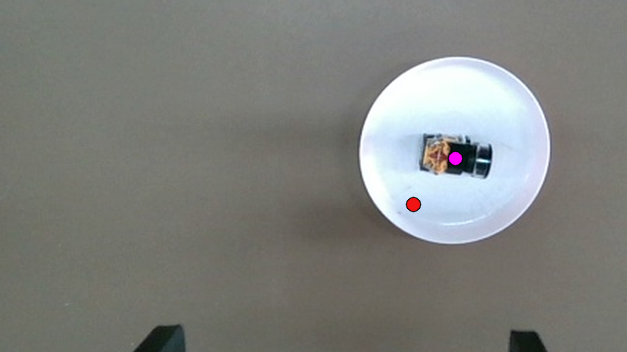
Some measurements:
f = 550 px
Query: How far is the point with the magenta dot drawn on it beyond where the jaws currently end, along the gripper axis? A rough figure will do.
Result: 36 cm
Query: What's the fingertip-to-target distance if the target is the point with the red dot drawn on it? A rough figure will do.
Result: 39 cm
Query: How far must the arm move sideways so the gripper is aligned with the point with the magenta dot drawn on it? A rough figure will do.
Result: right: 8 cm
